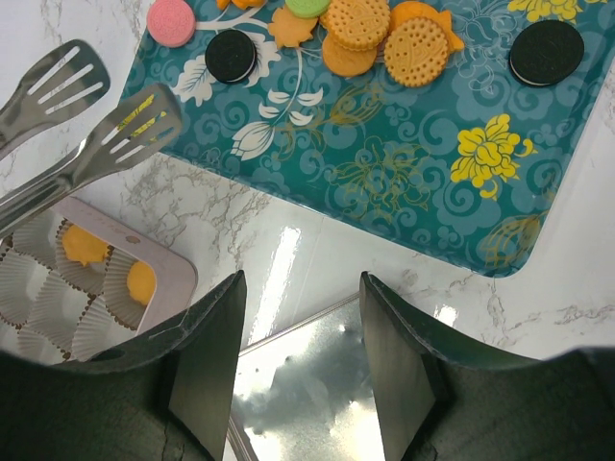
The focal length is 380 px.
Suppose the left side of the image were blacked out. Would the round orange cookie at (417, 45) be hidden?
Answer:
no
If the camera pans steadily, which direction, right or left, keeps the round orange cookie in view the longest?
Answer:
right
